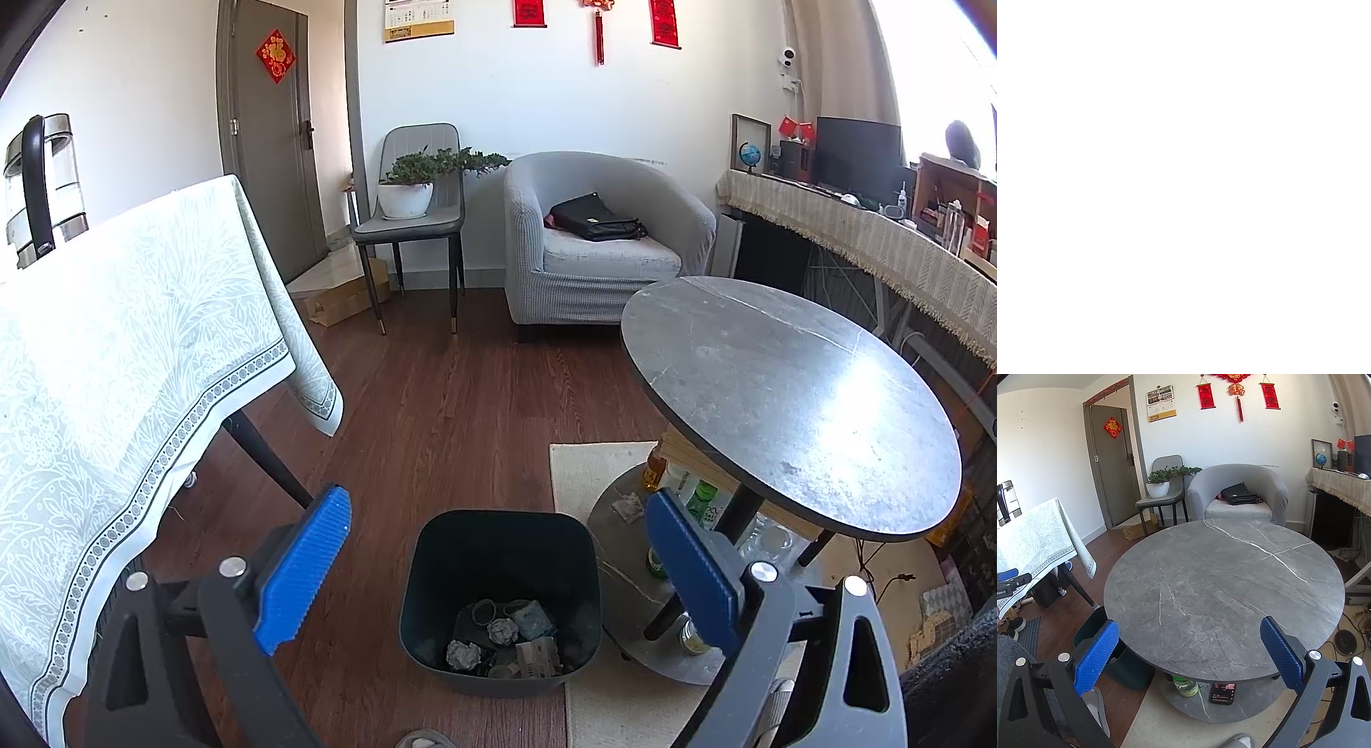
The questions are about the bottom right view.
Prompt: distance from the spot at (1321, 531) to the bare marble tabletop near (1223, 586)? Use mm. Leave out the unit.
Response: 1555

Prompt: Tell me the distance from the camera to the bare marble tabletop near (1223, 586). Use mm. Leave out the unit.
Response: 272

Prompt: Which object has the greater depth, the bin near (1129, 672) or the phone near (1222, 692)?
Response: bin

